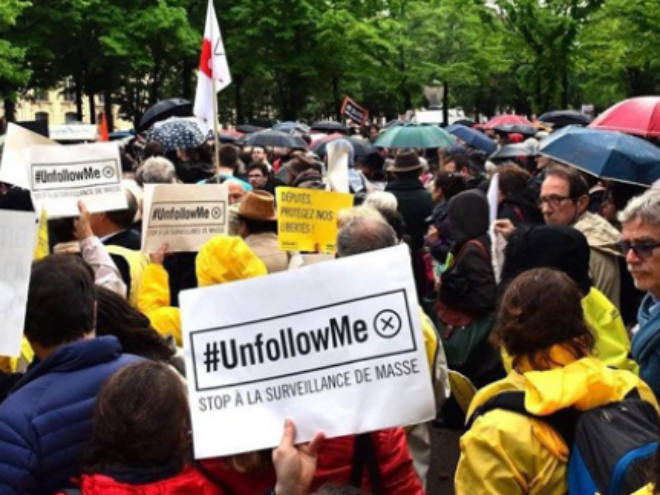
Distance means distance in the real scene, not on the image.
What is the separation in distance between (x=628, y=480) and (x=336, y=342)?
852mm

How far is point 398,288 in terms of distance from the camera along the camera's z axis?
279cm

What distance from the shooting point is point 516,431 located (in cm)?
309

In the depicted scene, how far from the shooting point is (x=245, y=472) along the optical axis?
3026 millimetres

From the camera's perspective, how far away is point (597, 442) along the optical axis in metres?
2.90

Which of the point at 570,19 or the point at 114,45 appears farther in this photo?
the point at 114,45

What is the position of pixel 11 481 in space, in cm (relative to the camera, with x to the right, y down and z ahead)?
(-95, 70, 312)

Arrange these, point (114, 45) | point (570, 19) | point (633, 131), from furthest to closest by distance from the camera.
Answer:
point (114, 45) → point (570, 19) → point (633, 131)

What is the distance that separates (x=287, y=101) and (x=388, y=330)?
43.5 metres

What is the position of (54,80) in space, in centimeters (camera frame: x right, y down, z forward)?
(-1099, -665, 4149)

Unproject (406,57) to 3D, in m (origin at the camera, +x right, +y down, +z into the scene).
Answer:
(3.37, -8.36, 45.77)

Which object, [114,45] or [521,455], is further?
[114,45]

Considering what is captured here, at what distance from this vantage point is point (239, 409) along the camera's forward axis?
2799 mm

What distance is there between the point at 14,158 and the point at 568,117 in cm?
1602

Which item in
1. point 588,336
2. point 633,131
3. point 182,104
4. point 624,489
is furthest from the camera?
point 182,104

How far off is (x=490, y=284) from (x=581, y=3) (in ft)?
88.5

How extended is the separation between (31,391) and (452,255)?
146 inches

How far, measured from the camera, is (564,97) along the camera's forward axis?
33046 mm

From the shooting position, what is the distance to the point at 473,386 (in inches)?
212

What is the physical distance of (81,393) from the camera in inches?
129

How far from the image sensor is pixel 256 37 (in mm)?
41600

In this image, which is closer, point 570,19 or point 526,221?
point 526,221

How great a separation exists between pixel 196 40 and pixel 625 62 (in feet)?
52.0
